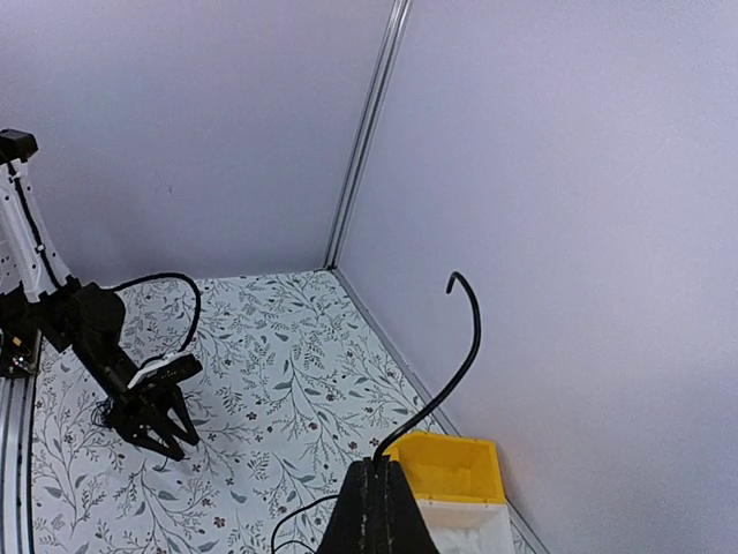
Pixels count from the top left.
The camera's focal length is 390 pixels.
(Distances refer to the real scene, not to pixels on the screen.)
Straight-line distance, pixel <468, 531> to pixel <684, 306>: 449mm.
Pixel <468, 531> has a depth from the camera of 512mm.
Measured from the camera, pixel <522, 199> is 562mm away.
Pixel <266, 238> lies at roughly 962mm from the camera.
